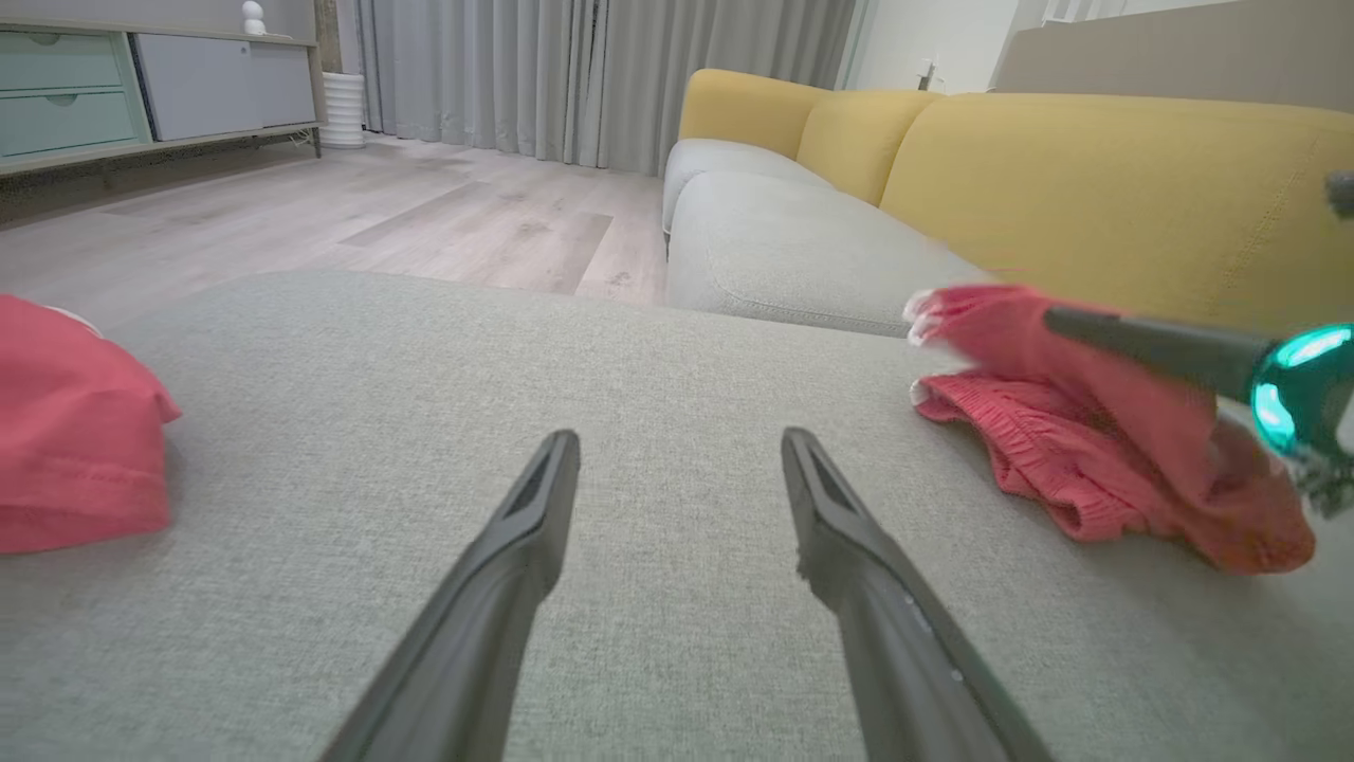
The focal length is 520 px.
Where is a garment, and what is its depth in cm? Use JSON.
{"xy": [1116, 448], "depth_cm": 23.8}
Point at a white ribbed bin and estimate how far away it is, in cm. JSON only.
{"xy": [345, 96], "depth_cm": 255.7}
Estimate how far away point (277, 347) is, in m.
0.298
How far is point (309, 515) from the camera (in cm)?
19.7
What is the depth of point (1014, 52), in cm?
151.5
